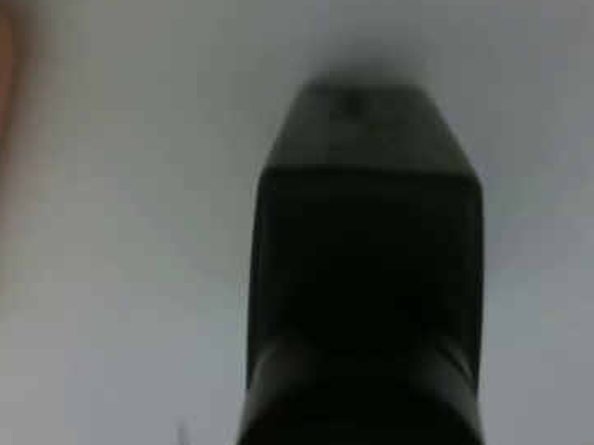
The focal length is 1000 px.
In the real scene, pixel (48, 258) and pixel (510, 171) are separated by 11.7 centimeters, point to point.
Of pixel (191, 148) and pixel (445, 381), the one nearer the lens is pixel (445, 381).
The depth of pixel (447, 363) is 12.8 centimeters.
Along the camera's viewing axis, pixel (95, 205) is 25.1 centimeters out.
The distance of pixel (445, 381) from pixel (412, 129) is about 6.6 centimeters.
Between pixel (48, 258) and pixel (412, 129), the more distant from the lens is pixel (48, 258).
